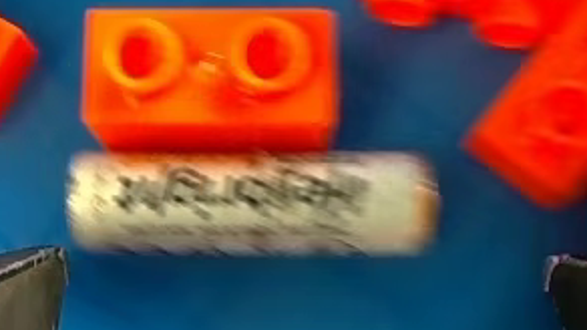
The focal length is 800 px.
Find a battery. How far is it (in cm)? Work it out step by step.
Position in the image: (358, 204)
Edge pixels: (67, 204), (439, 204)
Size in pixels = 439 - 67 = 372 px
True size ~ 5.0 cm
Depth = focal length * true size / size in pixels = 800 * 5.0 / 372 = 10.8 cm
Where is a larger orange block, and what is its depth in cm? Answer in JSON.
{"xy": [547, 129], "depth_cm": 10.6}
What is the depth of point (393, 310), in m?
0.11
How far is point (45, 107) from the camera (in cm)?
12.0
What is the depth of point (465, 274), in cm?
11.3
